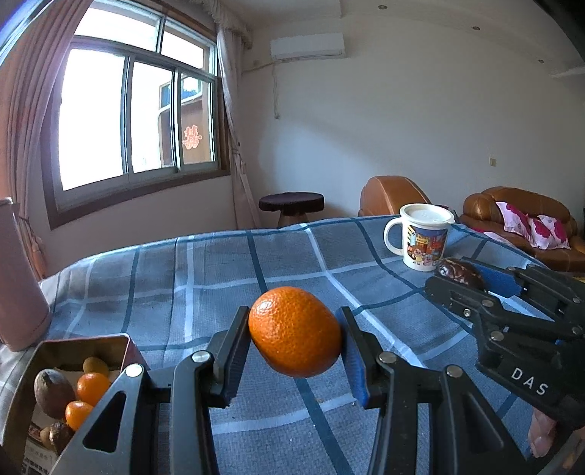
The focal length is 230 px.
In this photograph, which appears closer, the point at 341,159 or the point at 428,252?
the point at 428,252

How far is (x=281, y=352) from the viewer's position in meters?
0.084

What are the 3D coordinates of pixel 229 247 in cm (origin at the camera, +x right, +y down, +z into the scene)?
(-10.4, 1.6, 37.3)

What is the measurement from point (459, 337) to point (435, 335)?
0.104 feet

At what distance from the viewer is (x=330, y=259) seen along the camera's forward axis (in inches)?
15.11

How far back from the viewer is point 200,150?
80.37 inches

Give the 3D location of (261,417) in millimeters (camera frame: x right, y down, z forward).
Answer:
(-24, 139, 139)

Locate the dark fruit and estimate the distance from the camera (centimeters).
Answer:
(458, 273), 11.7 centimeters

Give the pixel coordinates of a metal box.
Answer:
(47, 351)

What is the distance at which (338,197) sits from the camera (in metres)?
2.483

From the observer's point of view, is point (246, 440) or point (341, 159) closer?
point (246, 440)

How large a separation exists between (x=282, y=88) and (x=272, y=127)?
492 millimetres

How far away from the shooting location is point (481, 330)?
78mm

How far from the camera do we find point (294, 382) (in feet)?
0.576

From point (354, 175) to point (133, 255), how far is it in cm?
233.2

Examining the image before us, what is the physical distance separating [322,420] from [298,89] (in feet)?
8.849

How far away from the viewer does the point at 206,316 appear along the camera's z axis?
0.258 metres

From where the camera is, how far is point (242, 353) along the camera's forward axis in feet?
0.288

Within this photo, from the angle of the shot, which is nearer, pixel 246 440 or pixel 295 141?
pixel 246 440
